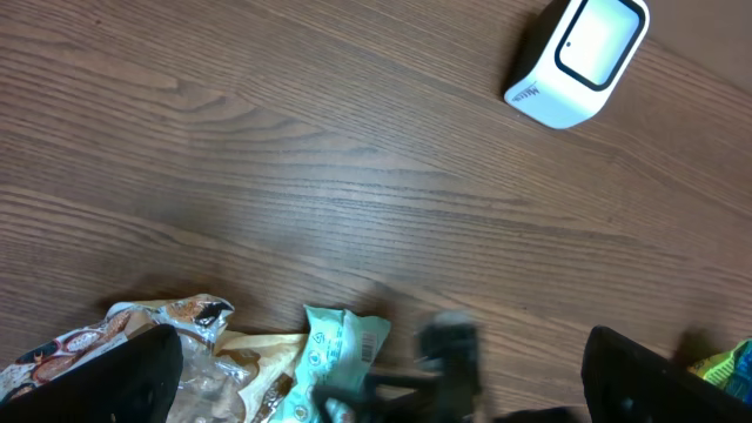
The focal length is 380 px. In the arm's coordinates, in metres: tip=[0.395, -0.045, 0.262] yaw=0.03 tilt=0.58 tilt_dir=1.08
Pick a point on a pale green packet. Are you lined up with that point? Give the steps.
Pale green packet: pixel (346, 338)
Where the gripper would land: (286, 257)
Gap right in the image ≈ 0.050 m
Gap up in the image ≈ -0.070 m
Image right, in the arm's axes = (cos(yaw), sin(yaw)) = (cos(0.03), sin(0.03)) = (1.000, 0.030)
Image up, in the arm's axes = (-sin(yaw), cos(yaw)) = (-0.030, 1.000)
Move = gap right × image right + gap up × image up = 0.050 × (1.000, 0.030) + (-0.070) × (-0.030, 1.000) = (0.052, -0.069) m
New position = tip + move = (0.395, -0.045) + (0.052, -0.069) = (0.447, -0.114) m
Distance to move = √(0.052² + (-0.069)²) = 0.086 m
Lined up (within 0.02 m)? 0.086 ≥ 0.02, so no
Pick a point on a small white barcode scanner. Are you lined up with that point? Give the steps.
Small white barcode scanner: pixel (585, 34)
Where the gripper would land: (286, 257)
Gap right in the image ≈ 0.269 m
Gap up in the image ≈ 0.216 m
Image right, in the arm's axes = (cos(yaw), sin(yaw)) = (cos(0.03), sin(0.03)) = (1.000, 0.030)
Image up, in the arm's axes = (-sin(yaw), cos(yaw)) = (-0.030, 1.000)
Move = gap right × image right + gap up × image up = 0.269 × (1.000, 0.030) + 0.216 × (-0.030, 1.000) = (0.263, 0.224) m
New position = tip + move = (0.395, -0.045) + (0.263, 0.224) = (0.658, 0.179) m
Distance to move = √(0.263² + 0.224²) = 0.345 m
Lined up (within 0.02 m)? 0.345 ≥ 0.02, so no
